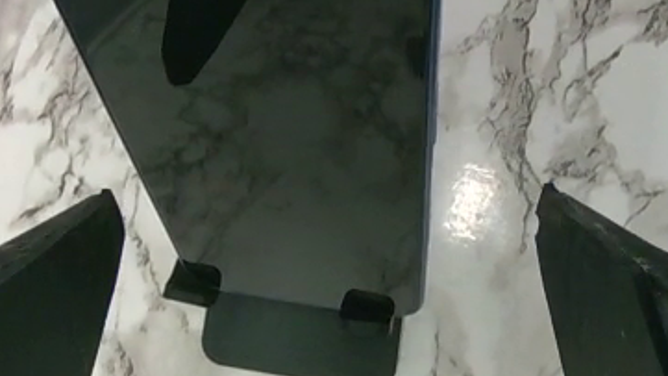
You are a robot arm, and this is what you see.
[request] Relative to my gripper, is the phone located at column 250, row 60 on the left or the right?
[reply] Left
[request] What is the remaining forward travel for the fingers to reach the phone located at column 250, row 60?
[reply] Approx. 0.014 meters
